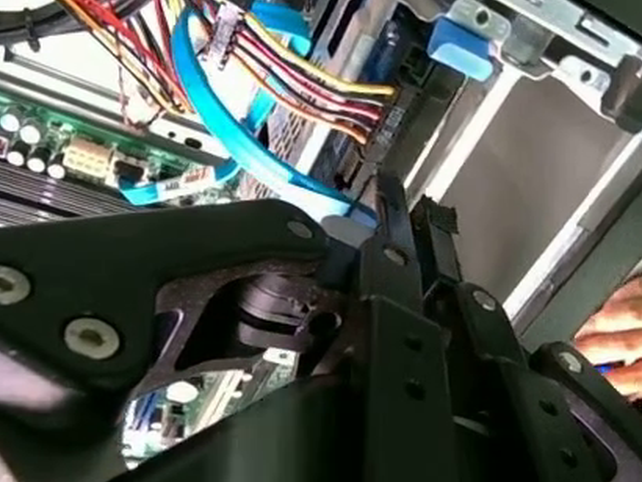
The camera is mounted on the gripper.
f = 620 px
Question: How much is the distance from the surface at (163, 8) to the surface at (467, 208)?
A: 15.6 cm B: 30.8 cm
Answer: A

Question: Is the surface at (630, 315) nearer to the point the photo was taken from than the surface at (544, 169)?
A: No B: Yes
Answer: A

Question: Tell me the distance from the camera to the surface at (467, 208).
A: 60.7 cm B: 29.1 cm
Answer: B

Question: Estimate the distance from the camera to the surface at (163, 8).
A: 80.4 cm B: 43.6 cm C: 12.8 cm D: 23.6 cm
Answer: D

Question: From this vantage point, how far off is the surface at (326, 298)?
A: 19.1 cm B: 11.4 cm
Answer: B

